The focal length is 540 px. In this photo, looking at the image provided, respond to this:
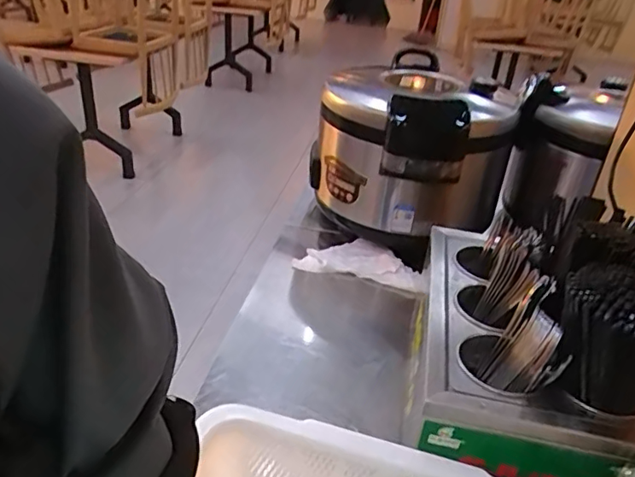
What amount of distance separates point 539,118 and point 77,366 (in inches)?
45.57

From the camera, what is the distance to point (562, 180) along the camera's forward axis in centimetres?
120.0

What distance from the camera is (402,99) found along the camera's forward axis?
1.133 meters

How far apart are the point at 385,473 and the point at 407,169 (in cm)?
61.0

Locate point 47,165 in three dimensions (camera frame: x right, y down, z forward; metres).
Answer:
(-0.113, -0.030, 0.225)

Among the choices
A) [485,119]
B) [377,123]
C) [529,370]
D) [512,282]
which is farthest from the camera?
[485,119]

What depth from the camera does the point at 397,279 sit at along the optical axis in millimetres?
1103

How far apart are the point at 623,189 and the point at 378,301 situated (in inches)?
22.36

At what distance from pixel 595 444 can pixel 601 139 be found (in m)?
0.740

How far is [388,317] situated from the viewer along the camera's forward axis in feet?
3.574

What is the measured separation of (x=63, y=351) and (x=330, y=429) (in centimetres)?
37.7

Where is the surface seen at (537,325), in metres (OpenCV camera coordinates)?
(0.263, 0.104, 0.645)

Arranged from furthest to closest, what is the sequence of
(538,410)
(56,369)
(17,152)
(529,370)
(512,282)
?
(512,282), (529,370), (538,410), (56,369), (17,152)

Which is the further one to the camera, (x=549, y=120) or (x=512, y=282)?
(x=549, y=120)

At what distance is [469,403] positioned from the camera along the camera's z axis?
564 mm

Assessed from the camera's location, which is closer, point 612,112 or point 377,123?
point 377,123

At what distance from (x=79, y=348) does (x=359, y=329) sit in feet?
3.022

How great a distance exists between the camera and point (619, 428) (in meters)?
0.559

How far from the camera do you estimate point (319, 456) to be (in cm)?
58.9

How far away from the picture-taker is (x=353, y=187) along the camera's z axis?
116.0 centimetres

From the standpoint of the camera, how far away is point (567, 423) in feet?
1.809

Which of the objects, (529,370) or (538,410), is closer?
(538,410)

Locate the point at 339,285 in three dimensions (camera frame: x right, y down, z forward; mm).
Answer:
(47, 103, 1173)
